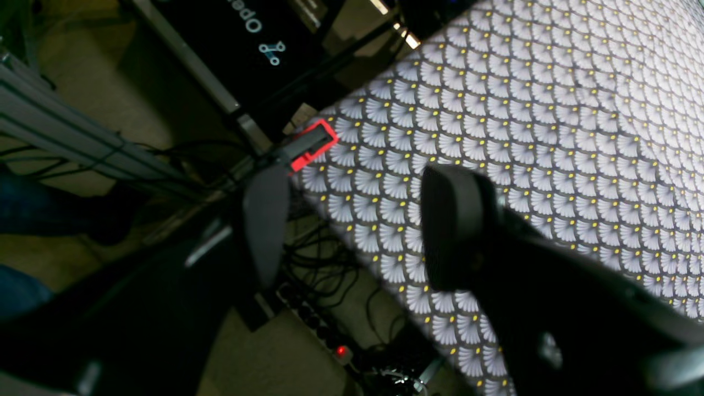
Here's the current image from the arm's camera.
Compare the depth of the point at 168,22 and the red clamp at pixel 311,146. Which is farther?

point at 168,22

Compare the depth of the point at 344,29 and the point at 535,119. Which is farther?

point at 344,29

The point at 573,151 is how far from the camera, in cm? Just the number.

35.7

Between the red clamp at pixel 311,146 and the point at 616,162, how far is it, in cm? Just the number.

36.9

